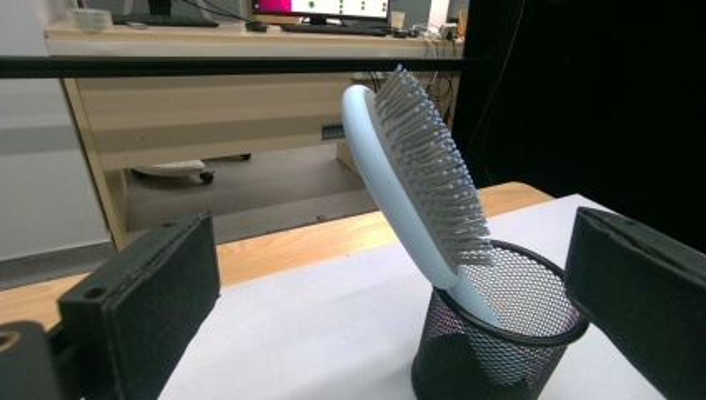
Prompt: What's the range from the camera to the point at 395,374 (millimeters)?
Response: About 265 mm.

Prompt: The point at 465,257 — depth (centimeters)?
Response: About 17.9 cm.

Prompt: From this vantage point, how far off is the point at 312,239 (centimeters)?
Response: About 43.9 cm.

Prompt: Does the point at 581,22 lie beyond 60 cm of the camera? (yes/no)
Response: Yes.

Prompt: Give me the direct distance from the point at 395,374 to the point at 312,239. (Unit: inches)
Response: About 8.2 in.

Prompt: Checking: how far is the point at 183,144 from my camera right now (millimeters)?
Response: About 1265 mm.

